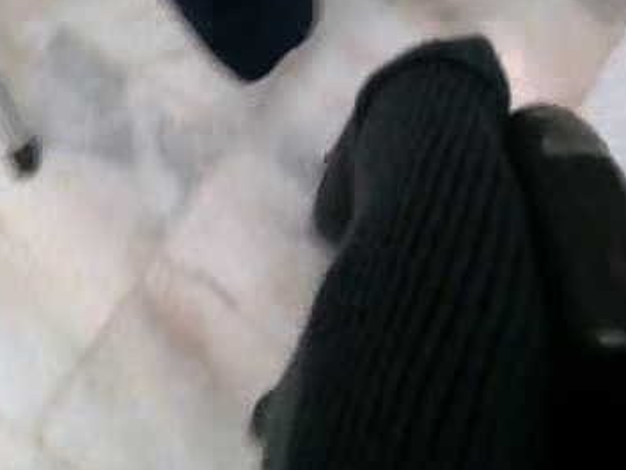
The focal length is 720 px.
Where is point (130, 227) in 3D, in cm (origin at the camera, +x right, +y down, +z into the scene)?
(-18.8, -0.9, 77.3)

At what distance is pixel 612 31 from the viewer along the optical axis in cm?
71.8

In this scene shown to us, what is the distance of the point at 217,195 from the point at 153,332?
0.488ft

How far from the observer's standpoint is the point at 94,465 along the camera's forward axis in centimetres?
72.0

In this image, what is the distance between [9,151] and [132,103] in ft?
0.44

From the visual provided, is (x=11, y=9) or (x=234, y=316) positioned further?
(x=11, y=9)

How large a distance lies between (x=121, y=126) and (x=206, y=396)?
1.004ft

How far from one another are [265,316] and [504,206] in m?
0.67

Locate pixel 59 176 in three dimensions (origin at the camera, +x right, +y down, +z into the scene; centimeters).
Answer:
(-27.2, -6.5, 80.5)

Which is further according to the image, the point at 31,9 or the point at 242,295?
the point at 31,9

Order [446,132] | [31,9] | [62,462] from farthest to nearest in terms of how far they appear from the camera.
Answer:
[31,9] → [62,462] → [446,132]

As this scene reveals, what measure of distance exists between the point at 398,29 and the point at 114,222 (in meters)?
0.37

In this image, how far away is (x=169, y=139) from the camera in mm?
789

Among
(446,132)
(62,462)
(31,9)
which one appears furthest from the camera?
(31,9)

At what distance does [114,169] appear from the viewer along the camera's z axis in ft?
2.60

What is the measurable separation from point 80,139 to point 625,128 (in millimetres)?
581

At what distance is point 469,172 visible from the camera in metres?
0.07

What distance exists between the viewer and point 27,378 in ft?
2.48

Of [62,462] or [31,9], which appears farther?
[31,9]

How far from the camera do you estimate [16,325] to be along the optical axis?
2.531 ft

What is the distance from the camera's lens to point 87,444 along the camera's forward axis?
726 mm

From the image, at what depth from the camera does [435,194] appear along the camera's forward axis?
65 mm

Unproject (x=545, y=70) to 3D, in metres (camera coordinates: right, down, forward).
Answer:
(0.244, -0.173, 0.723)
